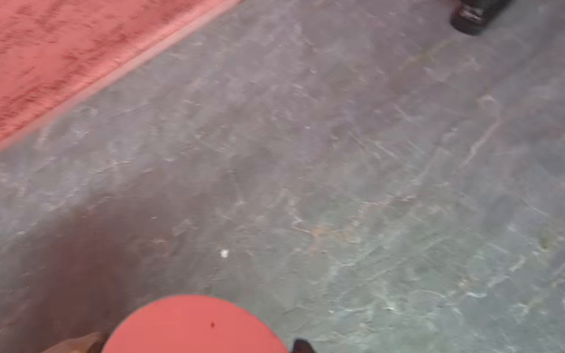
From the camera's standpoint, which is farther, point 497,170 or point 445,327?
point 497,170

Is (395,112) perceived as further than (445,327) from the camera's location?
Yes

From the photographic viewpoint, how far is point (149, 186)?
1.484 feet

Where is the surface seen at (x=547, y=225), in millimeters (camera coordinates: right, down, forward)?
(193, 32, 353)

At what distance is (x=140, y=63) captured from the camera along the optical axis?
516 mm

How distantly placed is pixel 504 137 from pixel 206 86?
0.301m

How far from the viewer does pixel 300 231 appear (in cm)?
39.5

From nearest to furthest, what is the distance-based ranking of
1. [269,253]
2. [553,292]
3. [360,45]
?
[553,292] < [269,253] < [360,45]

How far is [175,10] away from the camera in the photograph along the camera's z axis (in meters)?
0.509

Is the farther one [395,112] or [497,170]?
[395,112]

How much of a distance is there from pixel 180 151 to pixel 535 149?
1.094 feet

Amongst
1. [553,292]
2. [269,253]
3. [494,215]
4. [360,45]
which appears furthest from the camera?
[360,45]

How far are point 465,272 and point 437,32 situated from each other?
213 millimetres

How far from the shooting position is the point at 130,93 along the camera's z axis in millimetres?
505

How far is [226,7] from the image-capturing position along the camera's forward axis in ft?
1.650

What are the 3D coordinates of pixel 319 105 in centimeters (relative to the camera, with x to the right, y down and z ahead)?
(3.4, -7.2, 42.8)

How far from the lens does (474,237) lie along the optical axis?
361mm

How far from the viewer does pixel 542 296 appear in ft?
1.119

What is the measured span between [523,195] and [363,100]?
0.147 meters

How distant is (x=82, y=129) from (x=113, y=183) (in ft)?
0.356

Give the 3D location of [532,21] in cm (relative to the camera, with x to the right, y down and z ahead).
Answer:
(21.6, -13.2, 40.2)

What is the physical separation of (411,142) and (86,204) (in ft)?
1.250

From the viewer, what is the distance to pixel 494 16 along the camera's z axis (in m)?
0.405
